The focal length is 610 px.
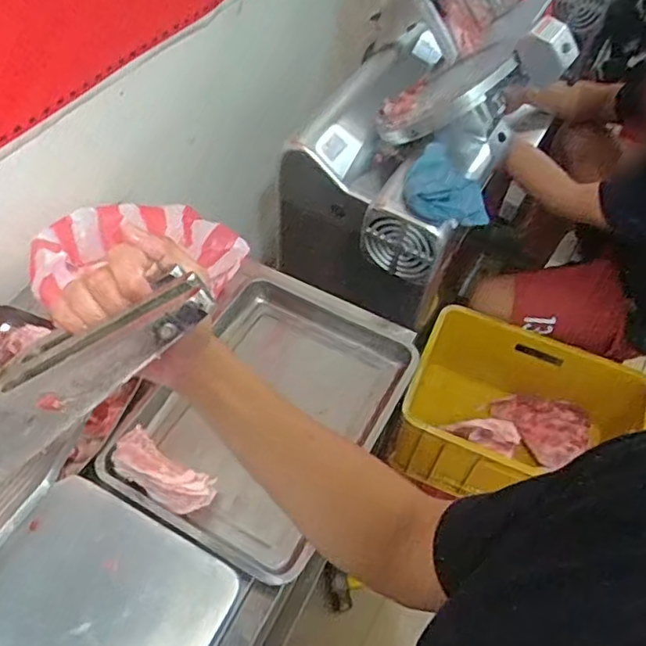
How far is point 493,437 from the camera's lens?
1.433 metres

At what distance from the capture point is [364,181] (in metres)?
1.236

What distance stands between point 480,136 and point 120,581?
3.117 feet

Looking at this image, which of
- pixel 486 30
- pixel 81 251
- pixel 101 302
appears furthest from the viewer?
pixel 486 30

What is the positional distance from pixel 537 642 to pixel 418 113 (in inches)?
38.52

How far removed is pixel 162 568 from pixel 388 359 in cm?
51.2

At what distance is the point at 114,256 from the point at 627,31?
1.863 meters

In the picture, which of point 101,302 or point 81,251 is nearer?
point 101,302

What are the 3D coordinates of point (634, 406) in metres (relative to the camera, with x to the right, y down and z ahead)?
(0.755, 0.202, 1.478)

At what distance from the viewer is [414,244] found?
1072 mm

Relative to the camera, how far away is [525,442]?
4.727ft

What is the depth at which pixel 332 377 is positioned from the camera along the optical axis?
1.054 meters

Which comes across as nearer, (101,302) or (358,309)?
(101,302)

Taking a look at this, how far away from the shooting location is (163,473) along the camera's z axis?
0.845 metres

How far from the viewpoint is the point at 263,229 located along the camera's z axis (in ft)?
5.360

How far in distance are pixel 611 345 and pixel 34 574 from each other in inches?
49.78

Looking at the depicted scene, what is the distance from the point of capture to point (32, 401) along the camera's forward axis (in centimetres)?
36.2

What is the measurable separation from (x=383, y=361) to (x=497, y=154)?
1.538 feet

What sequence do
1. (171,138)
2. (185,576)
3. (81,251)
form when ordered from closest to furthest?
(185,576) → (81,251) → (171,138)

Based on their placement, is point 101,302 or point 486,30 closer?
point 101,302

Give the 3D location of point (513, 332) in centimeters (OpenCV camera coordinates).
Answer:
(44.6, 2.3, 142.8)

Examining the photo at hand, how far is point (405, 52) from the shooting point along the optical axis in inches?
54.30

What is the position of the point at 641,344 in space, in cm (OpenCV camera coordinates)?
(73.0, 4.9, 139.9)
